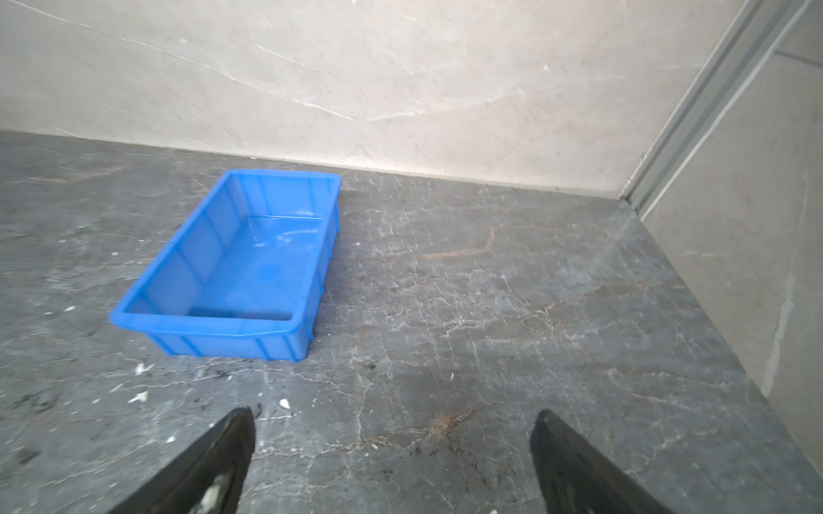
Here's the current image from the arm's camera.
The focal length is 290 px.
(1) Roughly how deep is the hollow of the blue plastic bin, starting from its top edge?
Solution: 5.8 centimeters
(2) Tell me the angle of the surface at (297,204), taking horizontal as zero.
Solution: 87°
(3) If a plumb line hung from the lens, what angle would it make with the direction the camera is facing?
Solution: 45°
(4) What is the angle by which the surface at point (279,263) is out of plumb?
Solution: 88°
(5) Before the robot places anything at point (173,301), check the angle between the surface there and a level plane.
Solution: 87°
